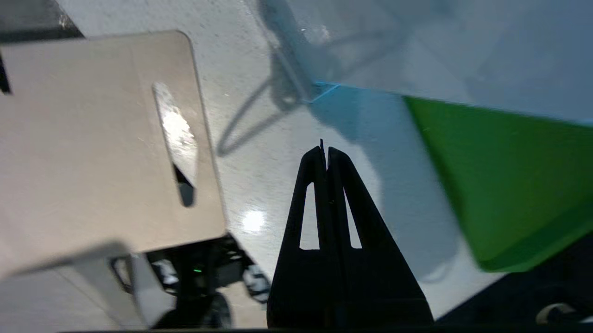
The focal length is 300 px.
**Which of the spot at pixel [573, 159] and the spot at pixel [118, 83] is at the greater distance from the camera? Reply in plain English.**
The spot at pixel [573, 159] is farther.

**I need to know which of the spot at pixel [487, 176] and the spot at pixel [225, 149] is farther from the camera. Reply in plain English.**
The spot at pixel [487, 176] is the more distant one.

**What's the z-distance of the spot at pixel [102, 16] from the camera? Give it in millimetres. No need to be exact. Reply in plain English.**
Its depth is about 296 mm.

**Distance from the spot at pixel [225, 149] to the spot at pixel [118, 83]? Give it in millimetres. No need to be exact. Reply in plain English.**
I'd say 131 mm.

**Does the camera see the spot at pixel [74, 300] from a shorter distance than the spot at pixel [24, 264]? Answer yes or no.**
no

**The spot at pixel [24, 264] is how far from the spot at pixel [573, 159]? Give it in millimetres. No need to be exact. Reply in plain English.**
Approximately 771 mm.

